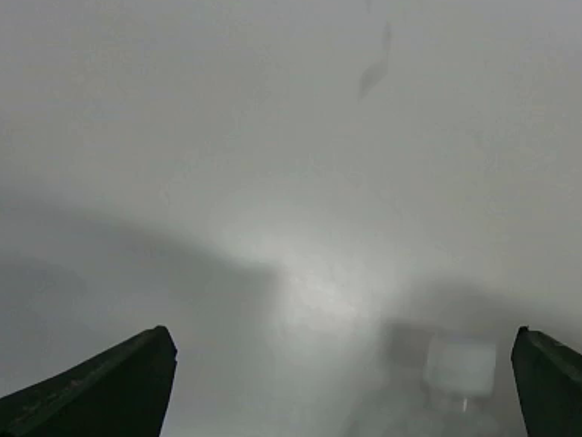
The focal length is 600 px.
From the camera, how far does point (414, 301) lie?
281mm

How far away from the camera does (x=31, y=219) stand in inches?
9.56

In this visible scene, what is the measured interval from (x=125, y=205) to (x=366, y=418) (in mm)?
143

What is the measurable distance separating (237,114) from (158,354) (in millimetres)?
142

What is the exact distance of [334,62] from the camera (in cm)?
27.6

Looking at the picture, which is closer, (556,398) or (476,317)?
(556,398)

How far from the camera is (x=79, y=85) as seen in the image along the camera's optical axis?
0.249m

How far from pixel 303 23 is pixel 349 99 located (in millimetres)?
38

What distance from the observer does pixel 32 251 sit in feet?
0.794

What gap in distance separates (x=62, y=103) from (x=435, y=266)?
0.176 meters

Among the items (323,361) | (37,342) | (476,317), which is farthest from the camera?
(476,317)

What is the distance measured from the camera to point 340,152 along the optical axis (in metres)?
0.275

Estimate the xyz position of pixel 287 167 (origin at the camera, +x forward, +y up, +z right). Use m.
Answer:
(0.269, 0.022, -0.001)

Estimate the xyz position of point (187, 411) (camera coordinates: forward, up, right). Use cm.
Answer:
(25.3, -8.2, -4.4)

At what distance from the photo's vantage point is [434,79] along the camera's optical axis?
28.8 centimetres

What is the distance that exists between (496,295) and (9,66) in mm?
236

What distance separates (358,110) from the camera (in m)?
0.278

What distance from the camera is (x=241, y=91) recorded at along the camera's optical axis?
265 millimetres

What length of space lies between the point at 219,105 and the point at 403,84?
0.289 feet

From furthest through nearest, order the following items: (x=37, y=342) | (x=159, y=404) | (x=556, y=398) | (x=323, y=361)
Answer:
(x=323, y=361)
(x=37, y=342)
(x=159, y=404)
(x=556, y=398)

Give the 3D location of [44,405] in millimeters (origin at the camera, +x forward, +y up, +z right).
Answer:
(100, -31, -40)

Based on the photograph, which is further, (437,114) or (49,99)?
(437,114)

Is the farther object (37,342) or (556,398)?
(37,342)
